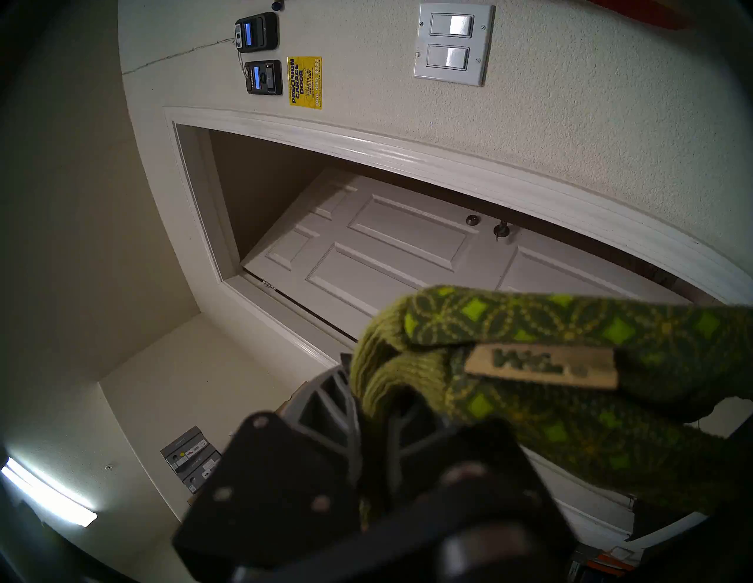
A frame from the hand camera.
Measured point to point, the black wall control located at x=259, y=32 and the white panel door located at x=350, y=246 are 95.2 centimeters apart.
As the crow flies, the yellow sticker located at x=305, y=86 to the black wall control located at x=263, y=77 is 12.6 centimeters.
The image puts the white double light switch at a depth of 35.8 centimeters.
